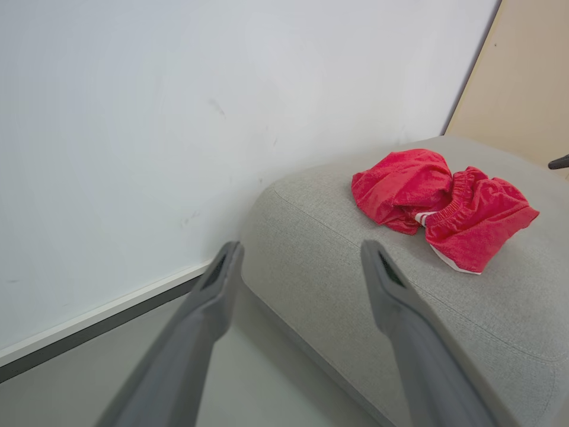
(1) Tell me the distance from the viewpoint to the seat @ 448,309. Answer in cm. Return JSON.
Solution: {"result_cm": 36.0}
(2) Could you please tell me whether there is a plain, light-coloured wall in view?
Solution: Yes, there is.
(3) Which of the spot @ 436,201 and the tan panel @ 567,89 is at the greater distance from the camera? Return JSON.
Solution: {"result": "tan panel"}
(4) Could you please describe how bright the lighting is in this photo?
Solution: Bright and fairly even
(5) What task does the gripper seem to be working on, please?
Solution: It seems to be approaching a crumpled red cloth item, perhaps to pick it up.
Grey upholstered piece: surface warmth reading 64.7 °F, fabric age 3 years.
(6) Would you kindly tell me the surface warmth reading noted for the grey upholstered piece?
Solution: 64.7 °F
